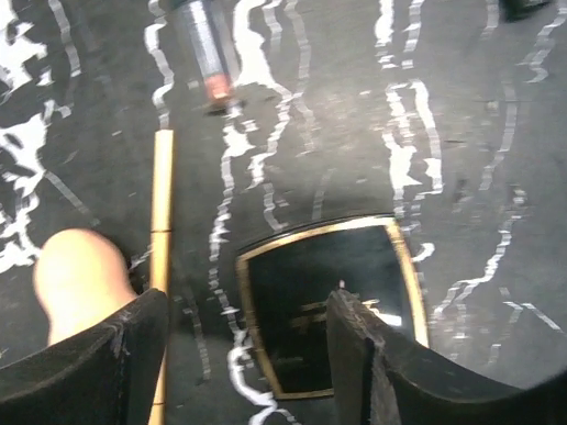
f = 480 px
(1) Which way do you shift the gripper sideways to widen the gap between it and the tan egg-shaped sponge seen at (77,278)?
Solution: right
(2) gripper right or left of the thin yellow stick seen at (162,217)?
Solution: right
